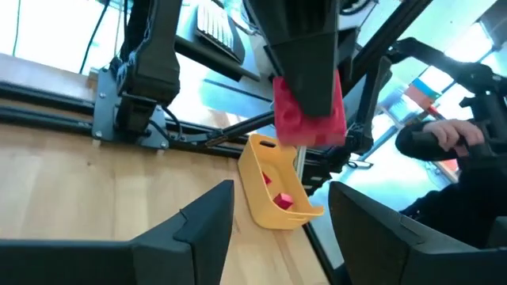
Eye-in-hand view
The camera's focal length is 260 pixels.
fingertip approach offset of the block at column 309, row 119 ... 3.1cm
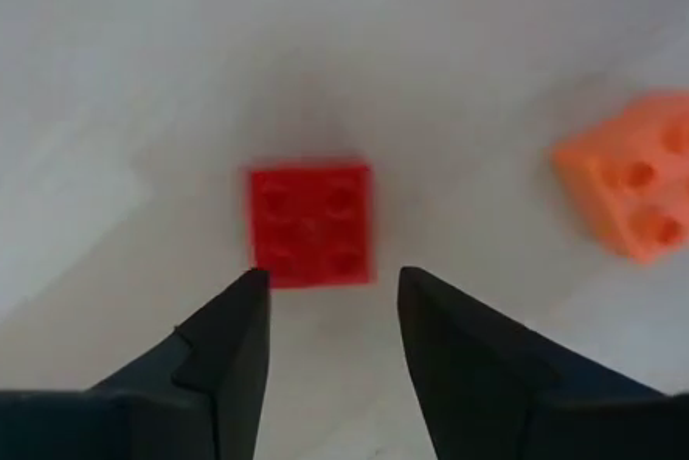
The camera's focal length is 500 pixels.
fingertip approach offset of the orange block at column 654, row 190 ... 1.9cm
